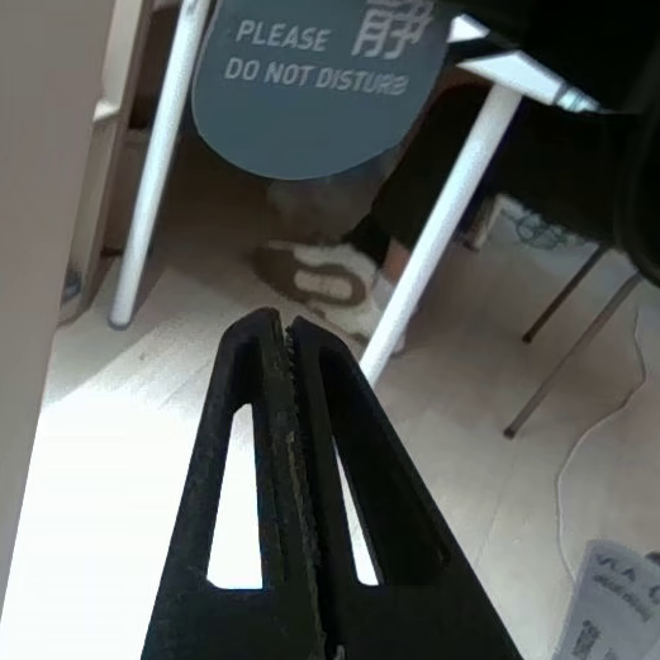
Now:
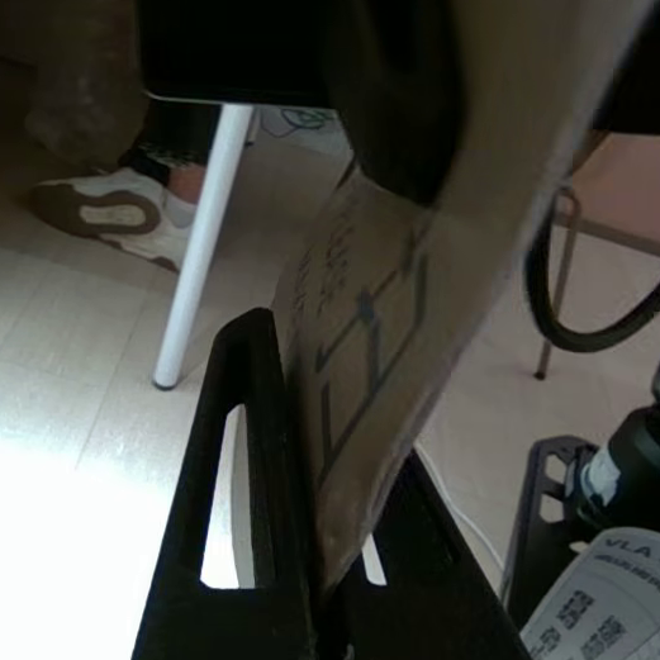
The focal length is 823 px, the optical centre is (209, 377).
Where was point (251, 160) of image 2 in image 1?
[469, 262]
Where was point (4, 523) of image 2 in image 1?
[153, 525]
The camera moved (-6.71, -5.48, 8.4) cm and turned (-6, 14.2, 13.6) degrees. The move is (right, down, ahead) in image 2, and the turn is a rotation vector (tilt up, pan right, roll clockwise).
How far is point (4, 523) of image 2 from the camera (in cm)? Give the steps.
Same point in image 1: (153, 525)
Lens distortion: small
With the camera's turn undone = (153, 525) rotated by (6, -14.2, -13.6) degrees = (-28, 476)
Shift in y = 476 − 523 = -47 px
Pixels from centre = 476 − 377 = 99 px
Depth = (focal length × move down − pixels from centre × move ahead) ÷ shift = (823 × (-5.48) − 99 × 8.4) ÷ (-47) = (-4510.04 − 831.6) ÷ (-47) = -5341.64 ÷ (-47) = 113.7 cm
